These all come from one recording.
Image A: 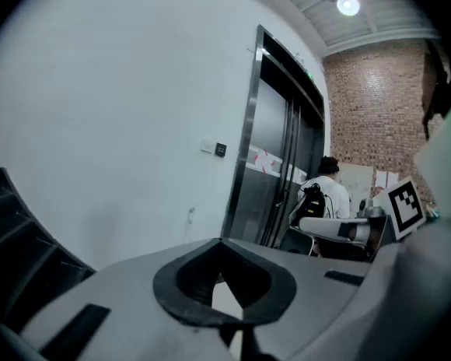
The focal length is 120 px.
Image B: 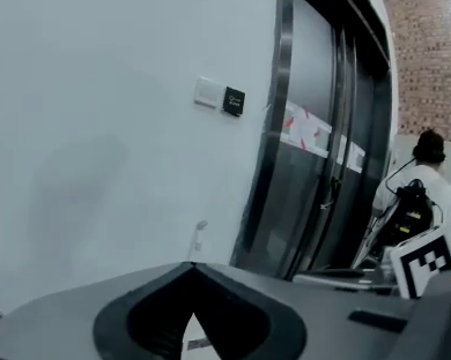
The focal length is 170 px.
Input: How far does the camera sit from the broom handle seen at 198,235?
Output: 0.671 m.
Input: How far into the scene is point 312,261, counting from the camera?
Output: 1.659 m.
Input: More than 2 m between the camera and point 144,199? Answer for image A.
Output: No.
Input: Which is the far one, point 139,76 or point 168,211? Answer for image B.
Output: Point 168,211.
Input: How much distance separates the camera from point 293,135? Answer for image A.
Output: 1.648 m.
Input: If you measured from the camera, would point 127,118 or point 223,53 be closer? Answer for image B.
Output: Point 127,118.
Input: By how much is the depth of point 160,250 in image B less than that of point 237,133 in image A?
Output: 0.312 m.
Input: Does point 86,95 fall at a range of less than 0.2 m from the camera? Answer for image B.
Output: No.
